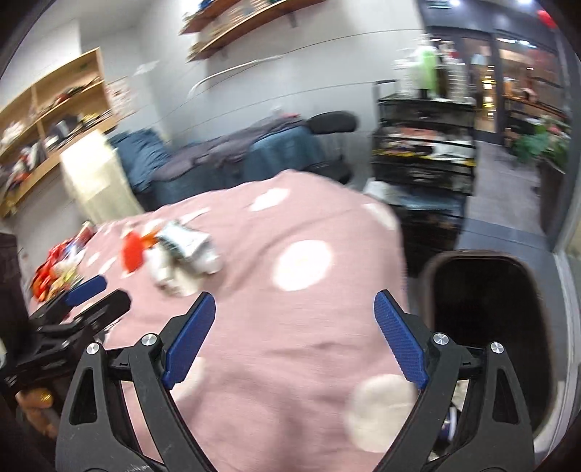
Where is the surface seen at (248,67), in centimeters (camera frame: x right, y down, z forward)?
(-34.4, -123.2, 128.6)

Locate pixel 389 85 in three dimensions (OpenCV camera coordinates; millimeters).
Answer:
(499, -789, 912)

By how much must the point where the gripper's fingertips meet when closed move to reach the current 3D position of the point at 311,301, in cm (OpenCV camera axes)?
(1.5, 2.9, 8.3)

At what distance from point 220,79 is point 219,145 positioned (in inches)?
39.94

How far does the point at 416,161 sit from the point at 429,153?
0.046 metres

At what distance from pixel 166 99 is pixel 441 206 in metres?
2.963

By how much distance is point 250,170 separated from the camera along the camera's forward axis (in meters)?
0.995

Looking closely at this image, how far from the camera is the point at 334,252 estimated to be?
25.7 cm

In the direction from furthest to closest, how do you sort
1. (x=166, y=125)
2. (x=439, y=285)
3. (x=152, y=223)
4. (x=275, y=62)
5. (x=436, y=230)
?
(x=166, y=125) → (x=275, y=62) → (x=436, y=230) → (x=152, y=223) → (x=439, y=285)

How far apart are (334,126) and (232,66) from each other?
1.023 m

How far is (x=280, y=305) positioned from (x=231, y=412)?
120mm

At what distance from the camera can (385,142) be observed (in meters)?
0.617

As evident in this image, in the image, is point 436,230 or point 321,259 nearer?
point 321,259

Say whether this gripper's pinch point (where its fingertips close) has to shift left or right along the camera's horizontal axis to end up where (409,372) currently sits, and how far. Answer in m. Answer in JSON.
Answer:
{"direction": "right", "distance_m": 0.043}

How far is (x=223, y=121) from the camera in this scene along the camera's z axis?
177.6cm

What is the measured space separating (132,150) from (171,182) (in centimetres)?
115.8

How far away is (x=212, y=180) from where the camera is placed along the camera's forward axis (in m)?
1.065

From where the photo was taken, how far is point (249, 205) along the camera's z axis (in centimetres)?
40.0

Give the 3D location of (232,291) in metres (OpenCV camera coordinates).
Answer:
(-0.084, 0.076, 0.289)

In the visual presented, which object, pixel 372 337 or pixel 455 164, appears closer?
pixel 372 337

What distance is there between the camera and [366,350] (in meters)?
0.168

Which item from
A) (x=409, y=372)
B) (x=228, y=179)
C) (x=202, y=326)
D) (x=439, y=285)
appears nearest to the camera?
(x=409, y=372)

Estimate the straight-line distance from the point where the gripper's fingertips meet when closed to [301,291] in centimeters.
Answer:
10.0

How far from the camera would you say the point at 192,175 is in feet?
3.745

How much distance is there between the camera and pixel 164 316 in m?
0.272

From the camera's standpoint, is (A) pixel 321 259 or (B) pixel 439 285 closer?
(A) pixel 321 259

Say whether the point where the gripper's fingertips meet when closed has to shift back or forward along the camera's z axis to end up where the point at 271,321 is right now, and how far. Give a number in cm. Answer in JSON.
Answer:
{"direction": "forward", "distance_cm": 8.0}
